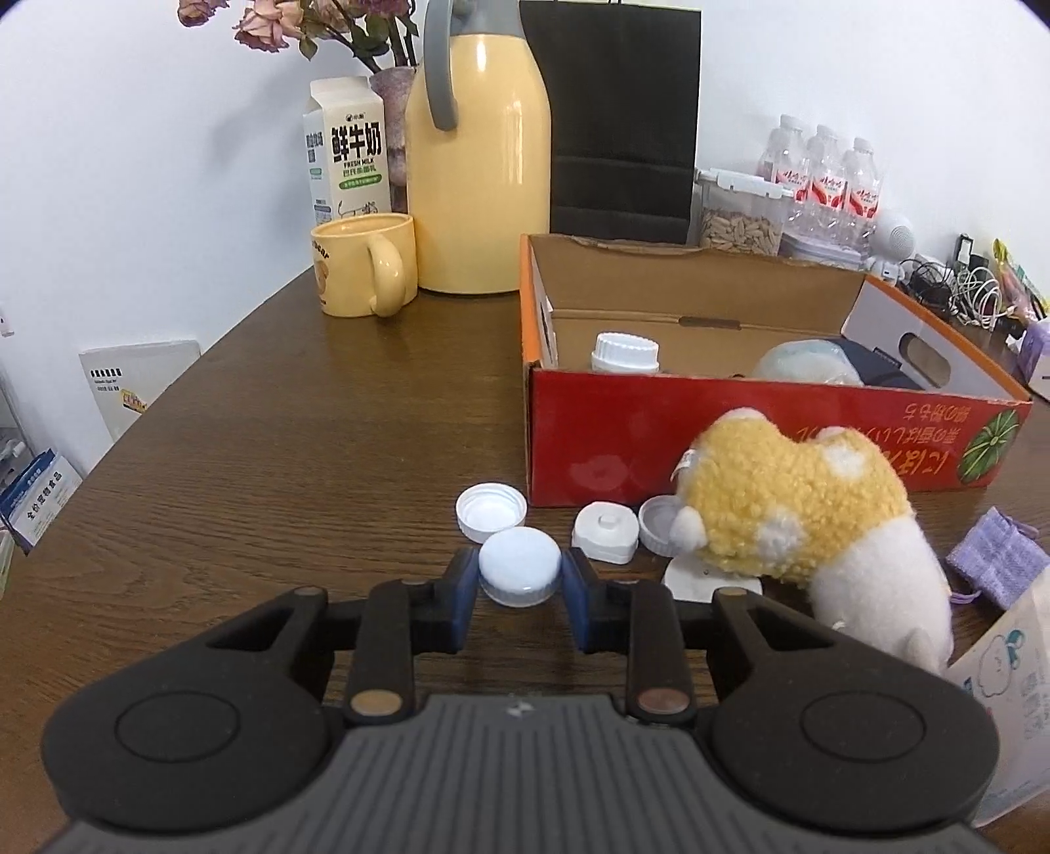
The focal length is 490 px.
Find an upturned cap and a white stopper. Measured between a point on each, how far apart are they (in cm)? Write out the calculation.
Upturned cap: at (493, 511), depth ≈ 20.5 cm
White stopper: at (606, 529), depth ≈ 19.6 cm
Offset in the image plane ≈ 4.7 cm
Depth offset = 20.5 − 19.6 = 0.9 cm
Total distance = √(offset in the image plane² + depth offset²) = √(4.7² + 0.9²) = 4.8 cm
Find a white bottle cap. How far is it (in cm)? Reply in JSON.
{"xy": [520, 565], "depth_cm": 13.8}
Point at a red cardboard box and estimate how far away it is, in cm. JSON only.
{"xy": [623, 433], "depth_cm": 19.1}
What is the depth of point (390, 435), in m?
0.265
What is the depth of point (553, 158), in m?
0.493
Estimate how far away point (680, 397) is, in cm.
17.9
